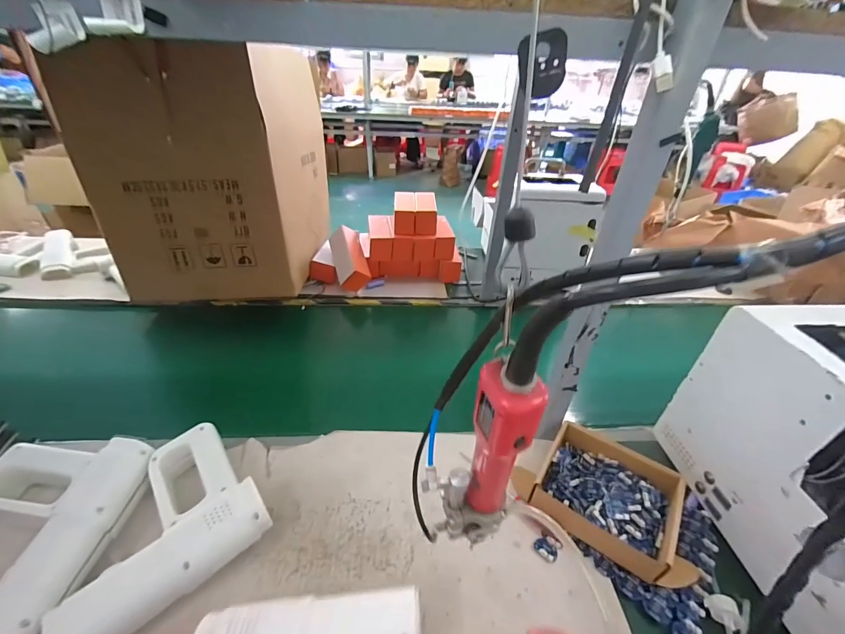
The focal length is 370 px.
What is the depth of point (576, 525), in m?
0.49
